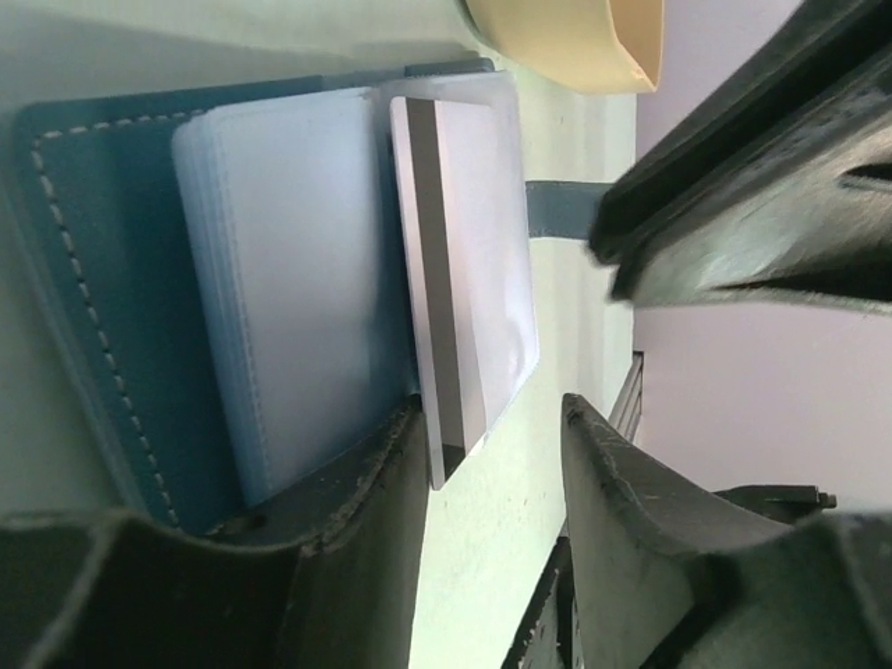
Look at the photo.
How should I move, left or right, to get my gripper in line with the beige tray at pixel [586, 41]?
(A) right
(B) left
(A) right
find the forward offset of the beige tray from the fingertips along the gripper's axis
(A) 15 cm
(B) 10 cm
(B) 10 cm
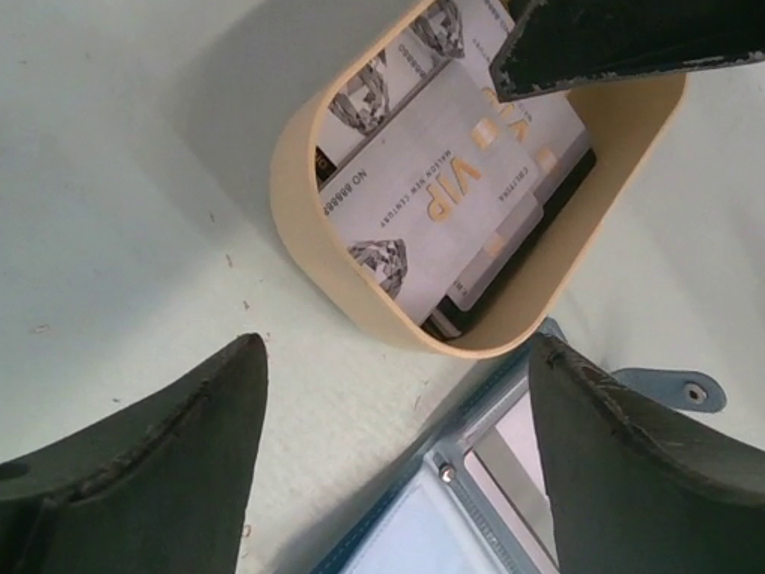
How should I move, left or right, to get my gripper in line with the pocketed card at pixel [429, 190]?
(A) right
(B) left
(A) right
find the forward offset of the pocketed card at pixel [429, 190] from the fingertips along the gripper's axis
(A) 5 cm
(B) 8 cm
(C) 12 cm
(B) 8 cm
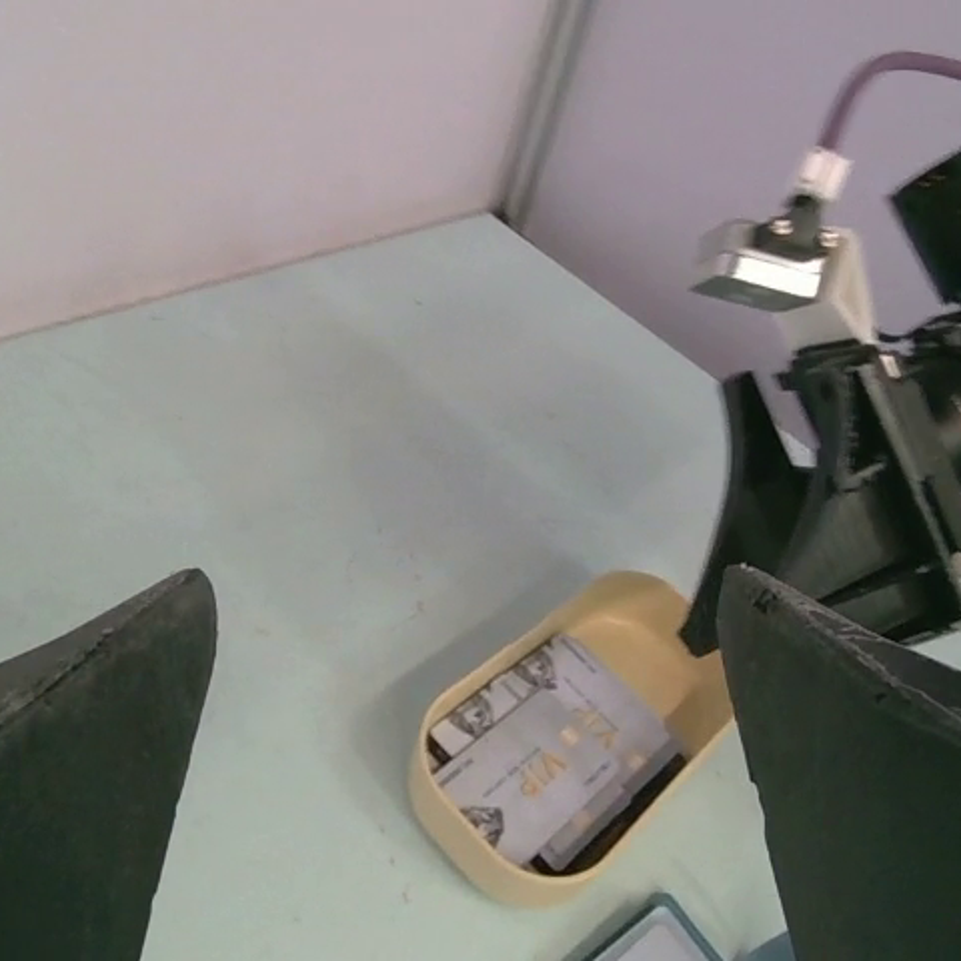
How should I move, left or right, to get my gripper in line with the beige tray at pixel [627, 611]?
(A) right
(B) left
(A) right
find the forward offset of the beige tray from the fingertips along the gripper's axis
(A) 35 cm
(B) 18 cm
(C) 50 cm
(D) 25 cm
(B) 18 cm
